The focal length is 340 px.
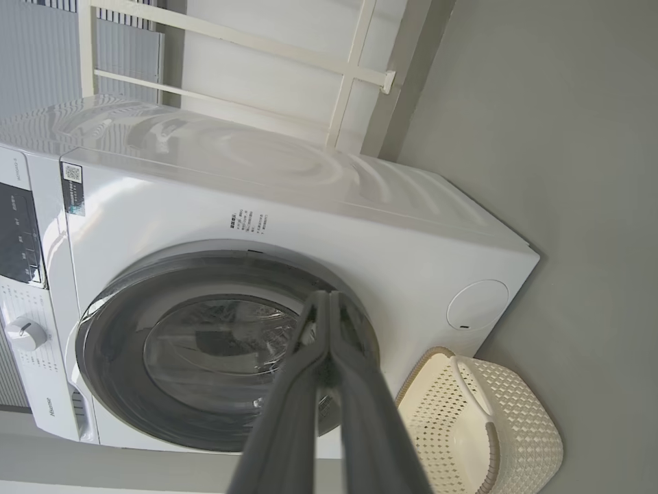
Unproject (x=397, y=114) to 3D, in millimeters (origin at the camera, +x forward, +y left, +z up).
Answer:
(1049, -215, 412)

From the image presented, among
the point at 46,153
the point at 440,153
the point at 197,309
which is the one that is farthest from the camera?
the point at 440,153

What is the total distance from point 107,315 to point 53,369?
8.61 inches

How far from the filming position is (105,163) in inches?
15.29

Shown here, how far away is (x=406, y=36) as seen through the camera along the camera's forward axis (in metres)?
1.059

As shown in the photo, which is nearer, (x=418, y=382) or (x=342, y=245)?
(x=342, y=245)

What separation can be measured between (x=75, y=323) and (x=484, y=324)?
0.639 meters

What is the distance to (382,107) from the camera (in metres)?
1.105

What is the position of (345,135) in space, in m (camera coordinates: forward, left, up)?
(1.209, -0.059, 0.400)

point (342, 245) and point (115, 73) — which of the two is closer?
point (342, 245)

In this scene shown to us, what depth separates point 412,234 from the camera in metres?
0.460

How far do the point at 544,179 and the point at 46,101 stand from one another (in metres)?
1.362

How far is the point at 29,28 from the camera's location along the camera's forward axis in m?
0.907

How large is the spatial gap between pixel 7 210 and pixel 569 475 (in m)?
0.785

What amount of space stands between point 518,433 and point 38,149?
2.212 feet

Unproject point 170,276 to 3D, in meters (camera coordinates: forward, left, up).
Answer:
(0.420, 0.200, -0.038)

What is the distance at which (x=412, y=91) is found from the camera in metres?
1.042

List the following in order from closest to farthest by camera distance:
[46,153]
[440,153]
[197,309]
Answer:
[46,153], [197,309], [440,153]

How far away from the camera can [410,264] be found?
1.589 feet

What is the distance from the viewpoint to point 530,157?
588 mm

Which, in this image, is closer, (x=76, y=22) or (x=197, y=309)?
(x=197, y=309)

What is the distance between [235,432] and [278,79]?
100.6 cm

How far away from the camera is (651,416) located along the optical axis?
13.75 inches
